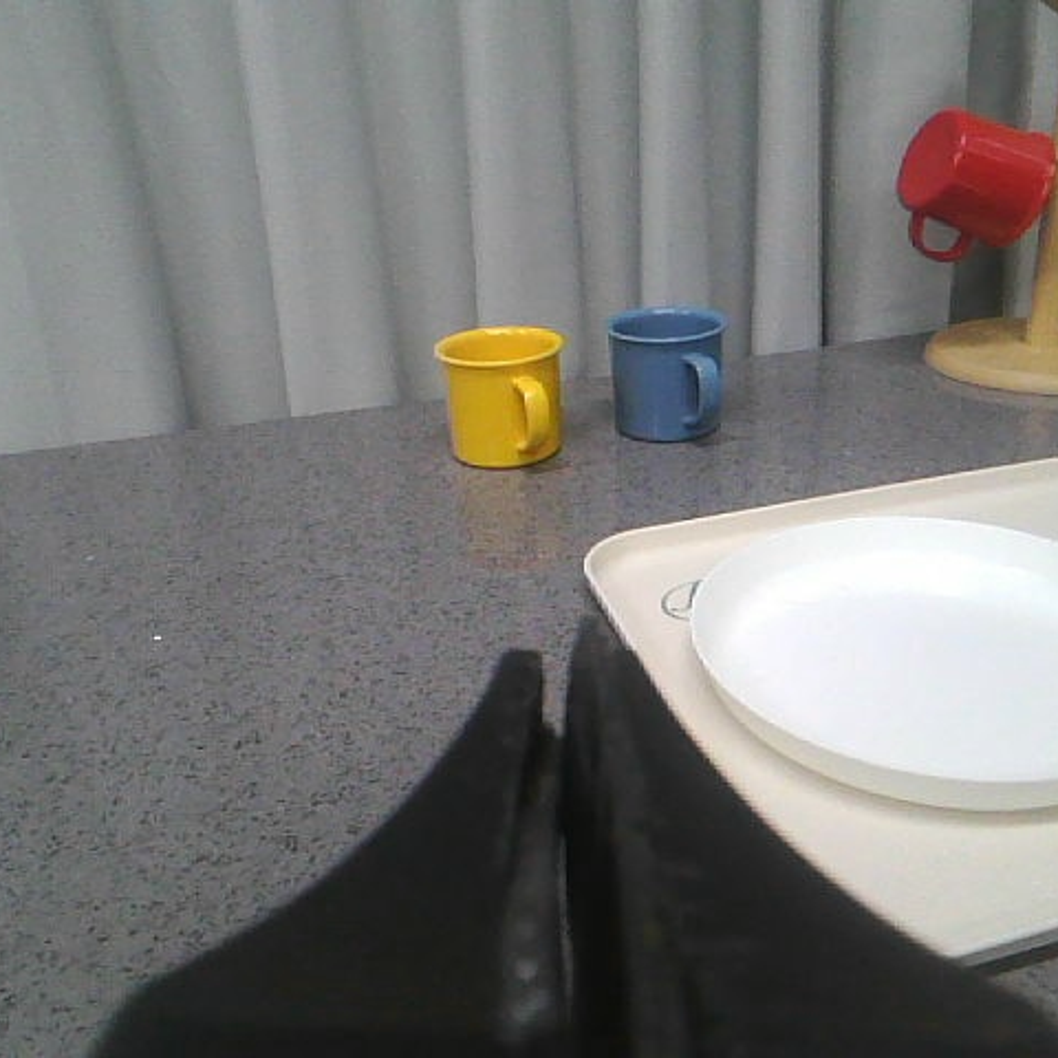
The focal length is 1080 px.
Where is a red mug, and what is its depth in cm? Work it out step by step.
Position in the image: (977, 175)
Endpoints: (900, 170), (1039, 211)
Apparent size = sqrt((1039 - 900)**2 + (211 - 170)**2) = 145 px
Physical size ~ 9.3 cm
Depth = focal length * physical size / apparent size = 1080 * 9.3 / 145 = 69.3 cm
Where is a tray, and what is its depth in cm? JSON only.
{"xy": [1001, 882], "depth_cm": 31.5}
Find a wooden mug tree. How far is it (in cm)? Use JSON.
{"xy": [1041, 353], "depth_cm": 75.1}
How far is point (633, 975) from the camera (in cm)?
6.9
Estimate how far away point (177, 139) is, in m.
0.69
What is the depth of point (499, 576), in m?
0.51
